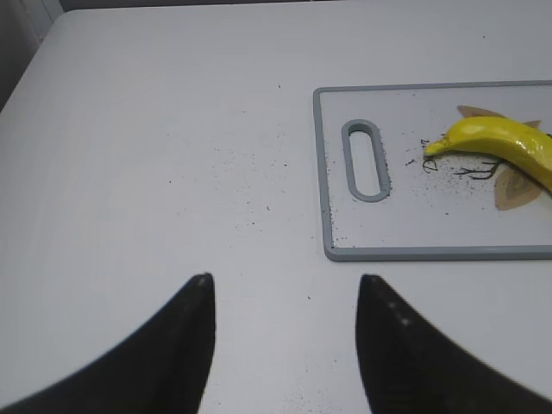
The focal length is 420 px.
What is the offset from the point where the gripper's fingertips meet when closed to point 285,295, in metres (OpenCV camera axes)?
(0.003, 0.052, 0.233)

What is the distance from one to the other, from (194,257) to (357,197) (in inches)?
6.35

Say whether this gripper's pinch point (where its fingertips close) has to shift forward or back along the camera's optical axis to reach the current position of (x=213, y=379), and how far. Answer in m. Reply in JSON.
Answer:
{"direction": "forward", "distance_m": 0.196}

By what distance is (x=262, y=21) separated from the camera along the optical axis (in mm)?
604

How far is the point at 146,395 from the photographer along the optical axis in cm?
6.5

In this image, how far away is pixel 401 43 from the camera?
21.98 inches

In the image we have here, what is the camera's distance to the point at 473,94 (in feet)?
1.591

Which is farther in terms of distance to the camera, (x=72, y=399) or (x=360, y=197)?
(x=360, y=197)

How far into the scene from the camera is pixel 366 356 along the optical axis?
0.108 meters

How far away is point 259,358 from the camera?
1.062 feet

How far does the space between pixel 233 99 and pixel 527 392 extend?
470 millimetres

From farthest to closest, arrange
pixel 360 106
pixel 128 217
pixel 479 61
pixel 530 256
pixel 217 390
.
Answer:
pixel 479 61 → pixel 360 106 → pixel 128 217 → pixel 530 256 → pixel 217 390

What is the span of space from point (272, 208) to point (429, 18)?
1.255 ft

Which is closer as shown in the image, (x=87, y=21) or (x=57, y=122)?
(x=57, y=122)

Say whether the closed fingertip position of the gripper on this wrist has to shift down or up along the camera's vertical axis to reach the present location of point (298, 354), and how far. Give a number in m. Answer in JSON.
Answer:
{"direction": "down", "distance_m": 0.089}

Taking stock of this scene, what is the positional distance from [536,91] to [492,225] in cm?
20.5

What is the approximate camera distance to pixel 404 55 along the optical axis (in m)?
0.543

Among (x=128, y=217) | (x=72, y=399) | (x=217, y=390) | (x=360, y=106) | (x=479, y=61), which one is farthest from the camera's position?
(x=479, y=61)

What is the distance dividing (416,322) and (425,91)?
449mm

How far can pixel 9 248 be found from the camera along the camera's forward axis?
390 millimetres

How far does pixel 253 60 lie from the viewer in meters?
0.549

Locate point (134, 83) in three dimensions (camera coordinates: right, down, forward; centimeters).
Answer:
(-18.0, -13.8, 52.9)

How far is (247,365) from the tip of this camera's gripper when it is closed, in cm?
22.4

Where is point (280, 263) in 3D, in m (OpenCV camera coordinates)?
(0.002, 0.061, 0.371)

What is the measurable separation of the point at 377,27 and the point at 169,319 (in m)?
0.576

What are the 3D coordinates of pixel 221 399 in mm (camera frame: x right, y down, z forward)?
(-41, 148, 307)

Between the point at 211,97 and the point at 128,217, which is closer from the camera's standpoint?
the point at 128,217
